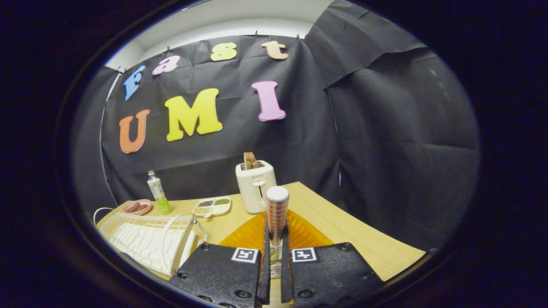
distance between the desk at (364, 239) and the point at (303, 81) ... 101.4 centimeters
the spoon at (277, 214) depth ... 8.5 centimeters
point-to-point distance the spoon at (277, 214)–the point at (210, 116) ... 74.4 centimeters
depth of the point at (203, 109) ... 64.4 centimeters
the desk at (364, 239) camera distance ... 19.5 centimeters
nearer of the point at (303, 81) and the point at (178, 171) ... the point at (178, 171)
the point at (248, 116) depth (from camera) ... 72.0 centimeters
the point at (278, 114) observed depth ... 76.5 centimeters
